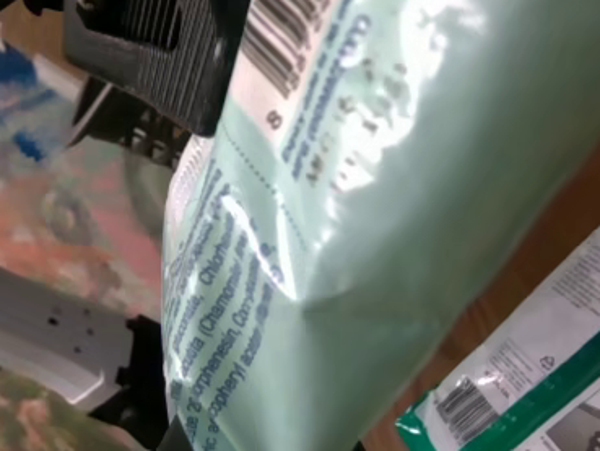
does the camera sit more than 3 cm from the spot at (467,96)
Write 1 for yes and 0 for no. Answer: 1
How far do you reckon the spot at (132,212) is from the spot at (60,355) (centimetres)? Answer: 68.3 cm
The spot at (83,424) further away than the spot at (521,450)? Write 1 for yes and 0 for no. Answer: 1
